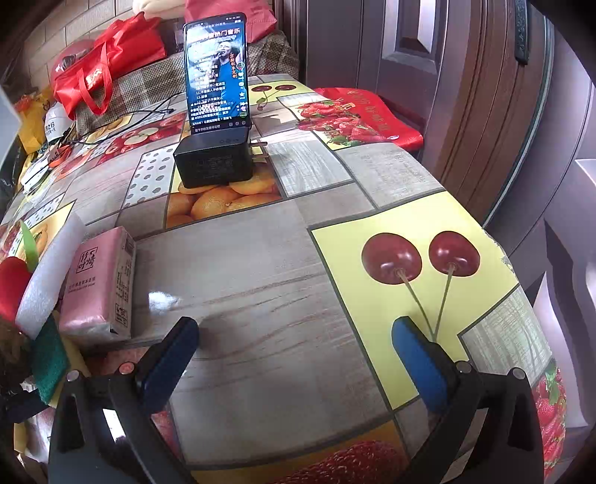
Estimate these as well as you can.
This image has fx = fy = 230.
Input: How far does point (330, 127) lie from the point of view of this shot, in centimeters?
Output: ~23.7 centimeters
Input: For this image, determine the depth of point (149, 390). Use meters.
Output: ~0.056 meters
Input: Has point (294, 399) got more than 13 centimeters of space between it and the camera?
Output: no
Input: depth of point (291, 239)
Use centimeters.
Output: ~14.6 centimeters
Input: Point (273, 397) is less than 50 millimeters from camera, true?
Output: no
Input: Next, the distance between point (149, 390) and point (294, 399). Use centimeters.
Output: ~6.2 centimeters
